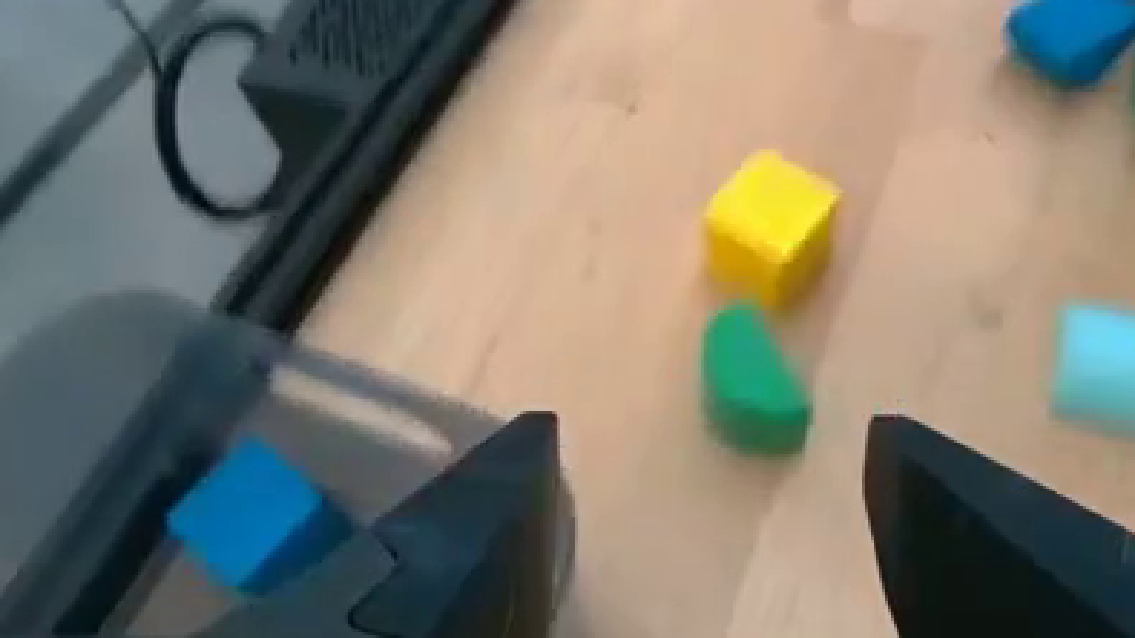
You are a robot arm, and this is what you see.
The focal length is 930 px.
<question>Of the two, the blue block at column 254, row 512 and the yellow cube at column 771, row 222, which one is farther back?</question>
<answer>yellow cube</answer>
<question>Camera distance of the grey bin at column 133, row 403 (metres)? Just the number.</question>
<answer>0.242</answer>
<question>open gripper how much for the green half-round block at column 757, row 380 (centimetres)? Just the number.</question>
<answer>2.6</answer>
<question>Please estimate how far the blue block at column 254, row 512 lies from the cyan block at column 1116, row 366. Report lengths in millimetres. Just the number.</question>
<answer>231</answer>
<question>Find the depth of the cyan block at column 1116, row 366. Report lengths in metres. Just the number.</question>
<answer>0.253</answer>
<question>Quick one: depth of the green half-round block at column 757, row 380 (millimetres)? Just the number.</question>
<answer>245</answer>
